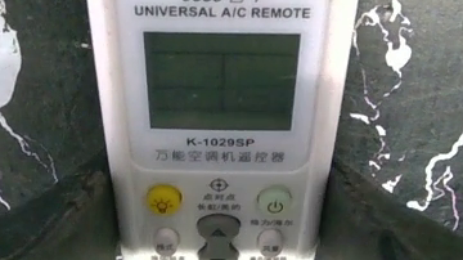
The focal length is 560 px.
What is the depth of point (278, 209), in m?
0.127
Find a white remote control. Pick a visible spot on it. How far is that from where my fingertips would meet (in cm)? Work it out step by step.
Where the fingertips would meet: pixel (217, 161), depth ≈ 14.9 cm
White remote control: pixel (221, 77), depth ≈ 10.8 cm
Forward = object depth − fingertip depth = 10.8 − 14.9 = -4.1 cm
Right of the fingertips ≈ 0.1 cm
Down from the fingertips ≈ -2.1 cm
Total distance = √(forward² + right² + down²) = √((-4.1)² + 0.1² + (-2.1)²) = 4.6 cm
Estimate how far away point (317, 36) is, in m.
0.103
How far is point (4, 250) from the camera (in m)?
0.082
